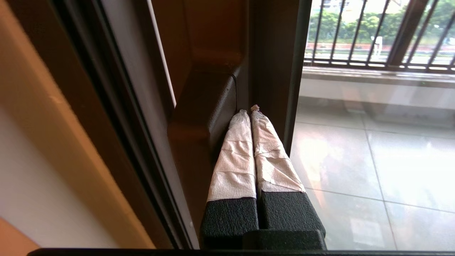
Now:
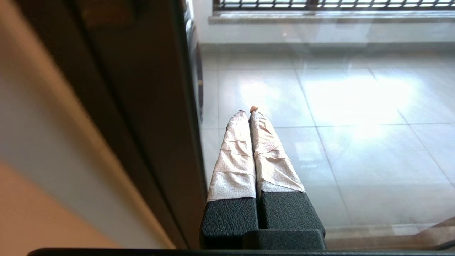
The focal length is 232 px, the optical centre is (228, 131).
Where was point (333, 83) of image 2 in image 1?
[412, 152]
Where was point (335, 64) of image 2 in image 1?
[416, 130]
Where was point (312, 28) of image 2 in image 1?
[388, 89]
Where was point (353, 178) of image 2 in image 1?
out of view
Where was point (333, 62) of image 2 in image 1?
[413, 128]
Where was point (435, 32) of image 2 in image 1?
out of view
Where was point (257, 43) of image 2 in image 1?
[325, 98]
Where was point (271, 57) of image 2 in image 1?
[339, 113]
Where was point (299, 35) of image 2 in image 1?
[374, 94]
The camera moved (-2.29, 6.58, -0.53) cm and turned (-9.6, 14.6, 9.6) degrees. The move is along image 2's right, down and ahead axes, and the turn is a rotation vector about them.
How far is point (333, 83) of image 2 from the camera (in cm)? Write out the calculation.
Same point in image 1: (412, 152)
Lens distortion: small
Corrected for the turn = (412, 152) rotated by (9.6, -14.6, -9.6) degrees = (329, 91)
Disparity in y = 91 - 83 = 8 px, too small to triangulate
Depth ~ 181.8 cm
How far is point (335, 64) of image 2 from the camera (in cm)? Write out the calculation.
Same point in image 1: (416, 130)
Lens distortion: small
Corrected for the turn = (416, 130) rotated by (9.6, -14.6, -9.6) degrees = (331, 71)
Disparity in y = 71 - 64 = 7 px, too small to triangulate
Depth ~ 197.5 cm
